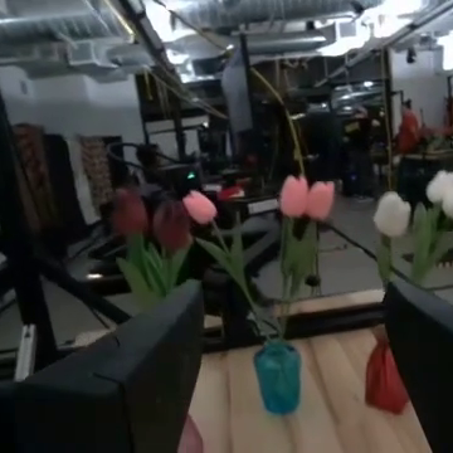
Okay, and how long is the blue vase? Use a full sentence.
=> The true length of the blue vase, not its pixel size, is 10.0 centimetres.
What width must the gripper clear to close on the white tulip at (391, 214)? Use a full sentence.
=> The real width of the white tulip at (391, 214) is roughly 3.5 centimetres.
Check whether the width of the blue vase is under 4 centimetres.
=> No.
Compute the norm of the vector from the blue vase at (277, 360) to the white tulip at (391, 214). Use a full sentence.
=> A straight line from the blue vase at (277, 360) to the white tulip at (391, 214) would be 26.3 centimetres long.
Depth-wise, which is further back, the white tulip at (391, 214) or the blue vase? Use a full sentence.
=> Of the pair the white tulip at (391, 214) and the blue vase, the one farther out is the blue vase.
